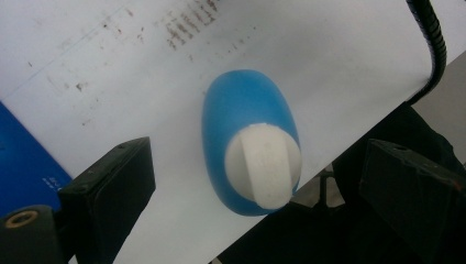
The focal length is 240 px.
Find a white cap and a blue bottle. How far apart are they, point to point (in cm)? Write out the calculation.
White cap: at (263, 156), depth ≈ 9.3 cm
Blue bottle: at (250, 134), depth ≈ 9.9 cm
Offset in the image plane ≈ 1.0 cm
Depth offset = 9.9 - 9.3 = 0.6 cm
Total distance = sqrt(offset in the image plane^2 + depth offset^2) = sqrt(1.0^2 + 0.6^2) = 1.2 cm
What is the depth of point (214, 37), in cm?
28.3
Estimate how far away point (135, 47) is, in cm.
27.7
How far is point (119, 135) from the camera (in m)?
0.279
